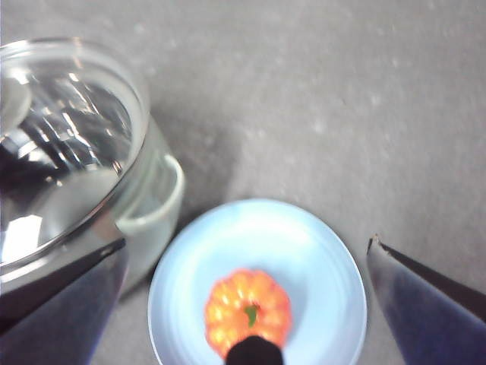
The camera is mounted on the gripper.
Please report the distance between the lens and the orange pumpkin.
28.1 centimetres

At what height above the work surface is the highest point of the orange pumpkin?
5.9 centimetres

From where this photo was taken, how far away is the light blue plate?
33.9 centimetres

